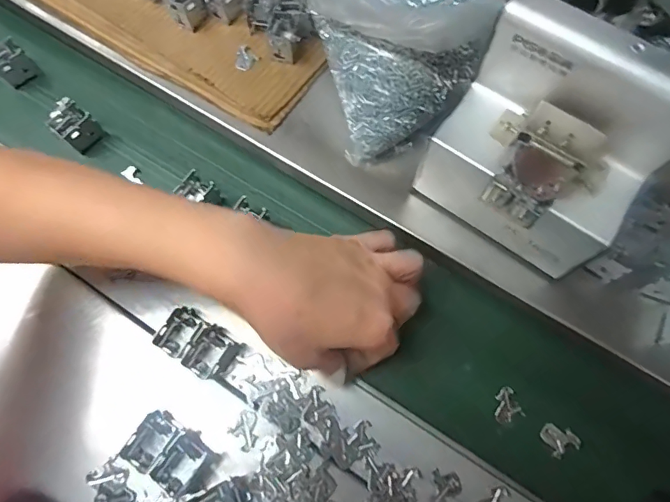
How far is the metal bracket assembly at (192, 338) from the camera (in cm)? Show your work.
Opposite edges: (166, 321), (231, 365)
True size: about 5.6 cm
Size in the image = sqrt((231 - 166)^2 + (365 - 321)^2) = 78 px
Focal length: about 460 px
Distance from the camera = focal length * true size / size in the image = 460 * 5.6 / 78 = 33.0 cm
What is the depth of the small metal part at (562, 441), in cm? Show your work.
Opposite edges: (547, 422), (567, 451)
True size: about 2.5 cm
Size in the image = sqrt((567 - 547)^2 + (451 - 422)^2) = 35 px
Distance from the camera = focal length * true size / size in the image = 460 * 2.5 / 35 = 32.9 cm
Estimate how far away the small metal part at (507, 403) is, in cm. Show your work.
Opposite edges: (498, 391), (512, 422)
True size: about 2.4 cm
Size in the image = sqrt((512 - 498)^2 + (422 - 391)^2) = 34 px
Distance from the camera = focal length * true size / size in the image = 460 * 2.4 / 34 = 32.5 cm
